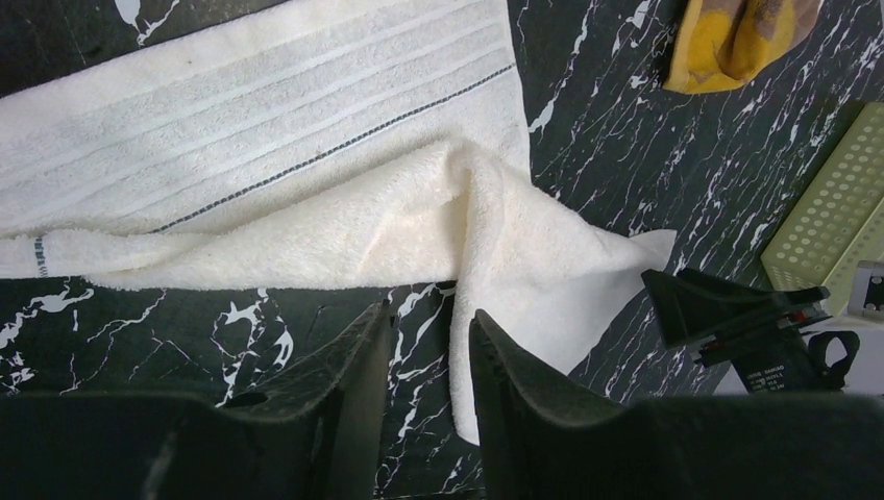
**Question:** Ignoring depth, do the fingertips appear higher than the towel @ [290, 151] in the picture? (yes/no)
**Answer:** no

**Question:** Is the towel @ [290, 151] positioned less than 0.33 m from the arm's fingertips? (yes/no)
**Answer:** yes

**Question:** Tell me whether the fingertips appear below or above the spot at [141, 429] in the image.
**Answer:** above

